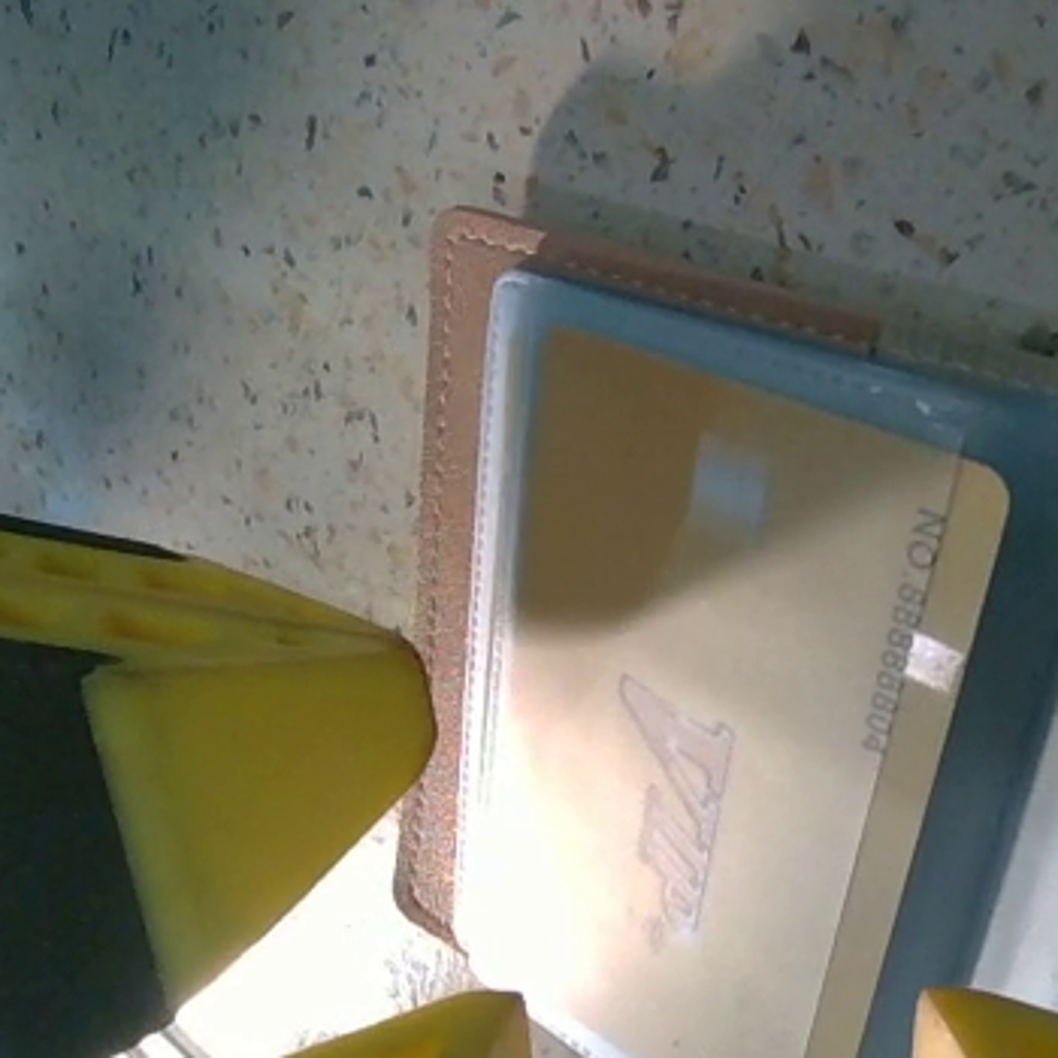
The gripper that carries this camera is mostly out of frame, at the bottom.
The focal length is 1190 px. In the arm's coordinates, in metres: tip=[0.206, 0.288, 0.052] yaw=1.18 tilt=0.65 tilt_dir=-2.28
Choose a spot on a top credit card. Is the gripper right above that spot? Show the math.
Top credit card: at (699, 751)
Going straight down, the gripper lands at: (896, 896)
Offset right in the image ≈ -0.023 m
Offset up in the image ≈ 0.010 m
Image right, in the arm's axes = (cos(yaw), sin(yaw)) = (cos(1.18), sin(1.18)) = (0.381, 0.925)
Image up, in the arm's axes = (-sin(yaw), cos(yaw)) = (-0.925, 0.381)
Move = offset right × image right + offset up × image up = -0.023 × (0.381, 0.925) + 0.010 × (-0.925, 0.381) = (-0.018, -0.017) m
Goal = tip + move = (0.206, 0.288) + (-0.018, -0.017) = (0.188, 0.271) m
Length of the move = √((-0.018)² + (-0.017)²) = 0.025 m
Lined up (within 0.02 m)? 0.025 ≥ 0.02, so no
